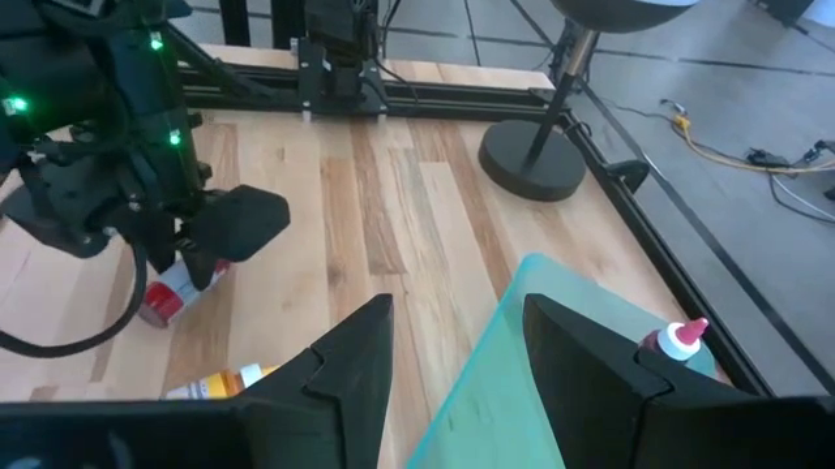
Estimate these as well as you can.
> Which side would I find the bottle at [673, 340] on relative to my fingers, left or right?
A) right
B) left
A
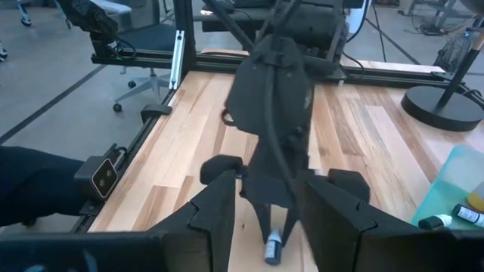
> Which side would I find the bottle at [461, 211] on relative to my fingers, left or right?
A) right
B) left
A
